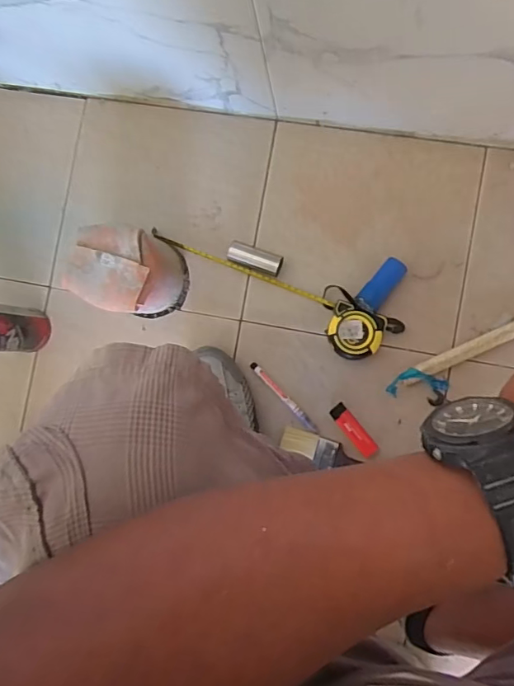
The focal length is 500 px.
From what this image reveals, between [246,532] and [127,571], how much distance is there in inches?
1.89

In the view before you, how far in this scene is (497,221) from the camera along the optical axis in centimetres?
66.7

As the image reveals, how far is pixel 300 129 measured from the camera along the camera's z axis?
0.703 metres

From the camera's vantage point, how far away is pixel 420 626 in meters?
0.600

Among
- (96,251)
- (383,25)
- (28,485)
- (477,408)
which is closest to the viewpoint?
(477,408)

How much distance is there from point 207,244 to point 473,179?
38.9 cm

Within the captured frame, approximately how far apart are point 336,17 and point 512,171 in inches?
13.63

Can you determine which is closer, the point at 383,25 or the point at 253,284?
the point at 383,25

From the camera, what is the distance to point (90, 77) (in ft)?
2.316

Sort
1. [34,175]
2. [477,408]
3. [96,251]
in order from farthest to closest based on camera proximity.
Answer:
1. [34,175]
2. [96,251]
3. [477,408]

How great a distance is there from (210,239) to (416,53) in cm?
36.3

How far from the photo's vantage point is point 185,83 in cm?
65.5

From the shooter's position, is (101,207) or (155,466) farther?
(101,207)

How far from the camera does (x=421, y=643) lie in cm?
59.9

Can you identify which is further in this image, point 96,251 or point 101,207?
point 101,207

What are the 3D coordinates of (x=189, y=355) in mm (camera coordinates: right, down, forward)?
(-40, 7, 297)

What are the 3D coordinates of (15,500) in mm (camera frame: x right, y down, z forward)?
(-120, 78, 255)

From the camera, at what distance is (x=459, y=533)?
193 mm

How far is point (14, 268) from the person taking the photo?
32.69 inches

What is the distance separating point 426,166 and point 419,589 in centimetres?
62.8

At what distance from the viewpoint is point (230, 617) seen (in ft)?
0.611

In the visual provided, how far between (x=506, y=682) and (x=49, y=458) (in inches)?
15.46

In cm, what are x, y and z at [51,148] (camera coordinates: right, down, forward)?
(-31.3, -29.9, 75.9)
